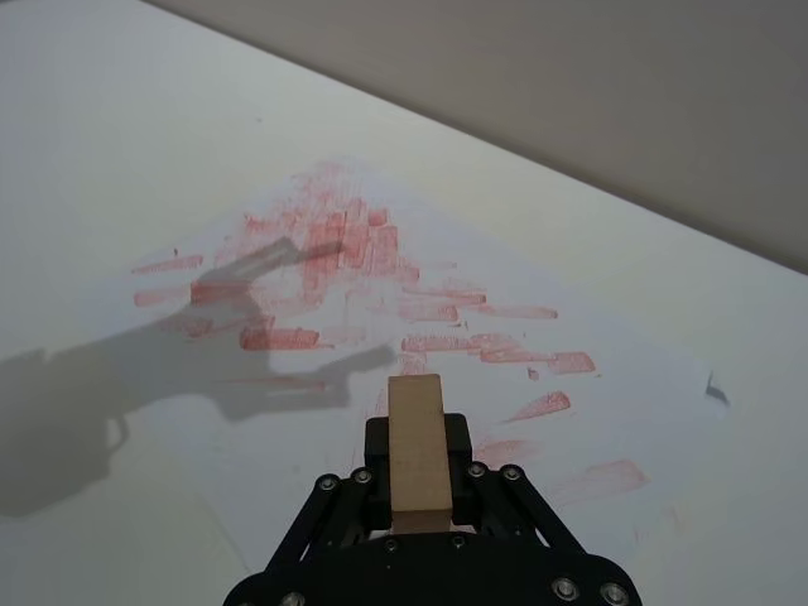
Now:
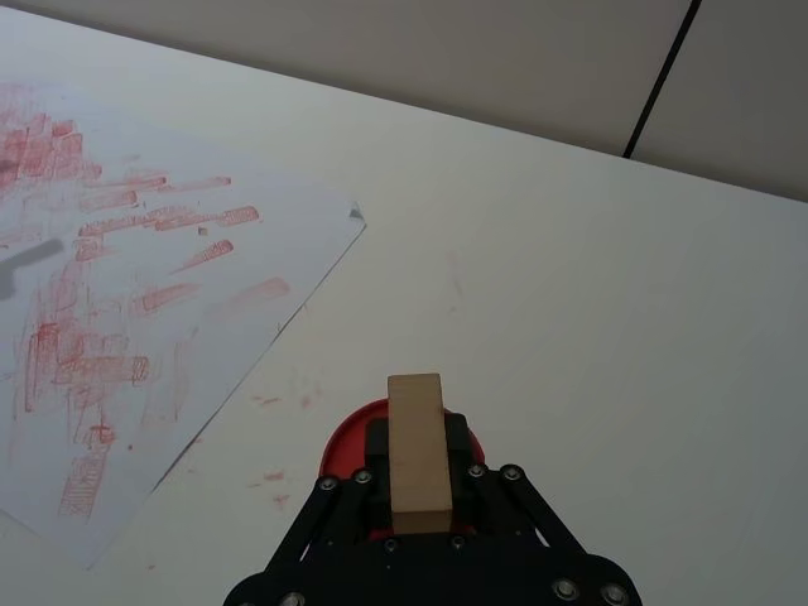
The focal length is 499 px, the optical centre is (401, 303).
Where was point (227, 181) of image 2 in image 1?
[553, 314]
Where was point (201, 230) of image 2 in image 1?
[531, 372]
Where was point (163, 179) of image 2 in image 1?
[483, 298]
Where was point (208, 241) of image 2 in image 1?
[541, 389]
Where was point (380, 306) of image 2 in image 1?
[770, 539]
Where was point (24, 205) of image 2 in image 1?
[347, 300]
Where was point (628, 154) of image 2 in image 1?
out of view
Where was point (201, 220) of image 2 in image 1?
[529, 358]
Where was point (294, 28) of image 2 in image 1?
[627, 148]
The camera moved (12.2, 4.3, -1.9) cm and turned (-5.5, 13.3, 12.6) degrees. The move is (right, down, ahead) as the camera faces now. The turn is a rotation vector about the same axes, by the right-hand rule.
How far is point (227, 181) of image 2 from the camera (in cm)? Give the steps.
Match in image 1: (553, 314)
Lens distortion: small
Corrected for the turn = (553, 314) rotated by (5.5, -13.3, -12.6) degrees = (428, 247)
Parallax in x = 428 − 227 = 201 px
Pixels from centre = 428 − 401 = 27 px
Depth = (focal length × move right − pixels from centre × move ahead) ÷ parallax = (499 × 12.2 − 27 × (-1.9)) ÷ 201 = (6087.8 − (-51.3)) ÷ 201 = 6139.1 ÷ 201 = 30.5 cm
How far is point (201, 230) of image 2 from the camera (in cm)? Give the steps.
Match in image 1: (531, 372)
Lens distortion: small
Corrected for the turn = (531, 372) rotated by (5.5, -13.3, -12.6) degrees = (419, 306)
Parallax in x = 419 − 201 = 218 px
Pixels from centre = 419 − 401 = 18 px
Depth = (focal length × move right − pixels from centre × move ahead) ÷ parallax = (499 × 12.2 − 18 × (-1.9)) ÷ 218 = (6087.8 − (-34.2)) ÷ 218 = 6122 ÷ 218 = 28.1 cm
